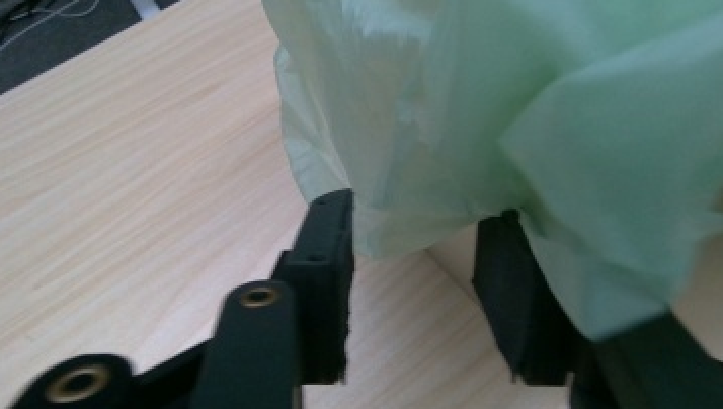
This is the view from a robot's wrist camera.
distance the point at (209,69) to the point at (353,132) (cm): 23.8
the point at (23,211) depth (cm): 25.9
the point at (576,252) depth (cm): 6.6
straight-line distance the point at (23,211) to the point at (29,193) (cm): 1.3
